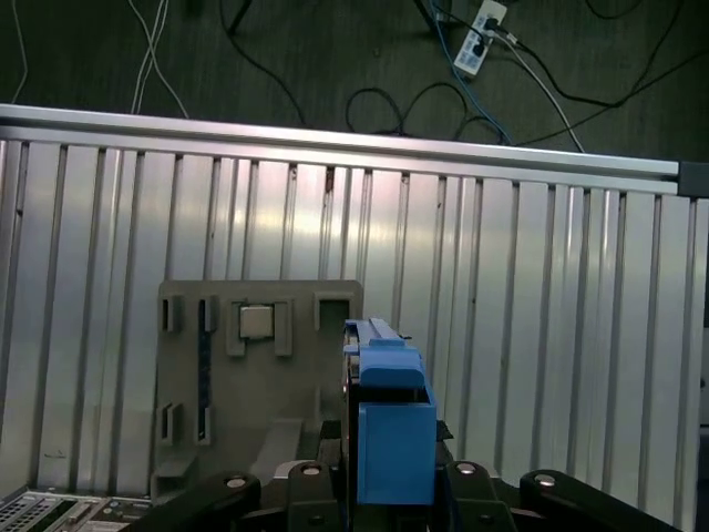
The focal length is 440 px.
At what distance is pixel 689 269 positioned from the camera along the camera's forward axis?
479mm

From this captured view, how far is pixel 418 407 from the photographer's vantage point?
0.114 meters

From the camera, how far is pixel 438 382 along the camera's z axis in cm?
46.2

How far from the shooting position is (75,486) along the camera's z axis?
44.5cm

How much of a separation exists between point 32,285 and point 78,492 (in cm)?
21.6

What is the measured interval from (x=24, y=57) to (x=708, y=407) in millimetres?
1799

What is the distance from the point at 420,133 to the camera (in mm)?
1328

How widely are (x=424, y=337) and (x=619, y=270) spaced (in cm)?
22.8

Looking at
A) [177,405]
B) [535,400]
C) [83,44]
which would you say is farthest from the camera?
[83,44]

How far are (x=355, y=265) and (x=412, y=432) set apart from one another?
35.4 cm

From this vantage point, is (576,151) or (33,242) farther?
(576,151)

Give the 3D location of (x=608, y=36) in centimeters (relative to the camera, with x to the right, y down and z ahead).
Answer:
(80.4, -73.6, 136.1)

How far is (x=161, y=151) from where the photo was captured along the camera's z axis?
461 millimetres

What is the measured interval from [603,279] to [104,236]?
532 mm

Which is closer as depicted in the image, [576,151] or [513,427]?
[513,427]

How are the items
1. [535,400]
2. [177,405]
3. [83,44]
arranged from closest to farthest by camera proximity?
1. [177,405]
2. [535,400]
3. [83,44]

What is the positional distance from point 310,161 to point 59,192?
0.267 meters

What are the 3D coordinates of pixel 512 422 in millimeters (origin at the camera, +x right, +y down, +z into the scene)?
(170, 161, 463)

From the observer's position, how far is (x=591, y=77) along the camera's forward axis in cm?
135.6

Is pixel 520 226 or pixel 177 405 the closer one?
pixel 177 405

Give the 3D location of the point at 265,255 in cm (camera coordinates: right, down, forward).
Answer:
(-9.0, -1.6, 46.0)

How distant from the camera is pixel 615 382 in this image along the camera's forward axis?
47.1cm

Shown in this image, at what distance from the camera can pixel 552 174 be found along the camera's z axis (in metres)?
0.472
